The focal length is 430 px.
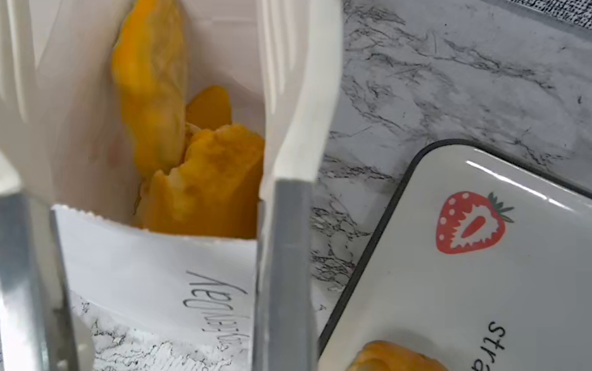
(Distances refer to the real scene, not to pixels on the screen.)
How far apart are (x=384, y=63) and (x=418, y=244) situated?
0.181m

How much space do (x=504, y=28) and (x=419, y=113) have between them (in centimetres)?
13.2

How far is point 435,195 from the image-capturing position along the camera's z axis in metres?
0.410

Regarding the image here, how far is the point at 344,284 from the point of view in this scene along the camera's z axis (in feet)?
1.229

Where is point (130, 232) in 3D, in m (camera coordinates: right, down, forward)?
(-0.045, 0.012, 0.109)

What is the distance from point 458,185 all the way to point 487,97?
0.100 meters

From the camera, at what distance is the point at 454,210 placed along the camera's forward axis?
1.336ft

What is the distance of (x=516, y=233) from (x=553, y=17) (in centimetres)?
25.0

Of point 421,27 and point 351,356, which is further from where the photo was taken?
point 421,27

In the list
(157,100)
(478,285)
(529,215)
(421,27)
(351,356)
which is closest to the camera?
(157,100)

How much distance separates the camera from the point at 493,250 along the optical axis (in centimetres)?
39.8

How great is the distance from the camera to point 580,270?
40.0 centimetres

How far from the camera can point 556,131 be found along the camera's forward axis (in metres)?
0.457

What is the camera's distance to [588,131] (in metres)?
0.460

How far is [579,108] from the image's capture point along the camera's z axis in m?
0.469

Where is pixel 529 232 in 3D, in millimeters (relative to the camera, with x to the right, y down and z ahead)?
(176, 35, 408)

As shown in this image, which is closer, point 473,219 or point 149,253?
point 149,253

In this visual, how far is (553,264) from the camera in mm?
399

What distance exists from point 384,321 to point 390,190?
4.29 inches

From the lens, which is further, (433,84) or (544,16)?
(544,16)

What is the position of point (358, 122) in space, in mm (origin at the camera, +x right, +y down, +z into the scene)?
(53, -57, 441)

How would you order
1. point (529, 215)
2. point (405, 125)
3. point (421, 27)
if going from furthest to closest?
1. point (421, 27)
2. point (405, 125)
3. point (529, 215)

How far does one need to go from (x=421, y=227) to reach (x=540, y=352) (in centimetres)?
11.0
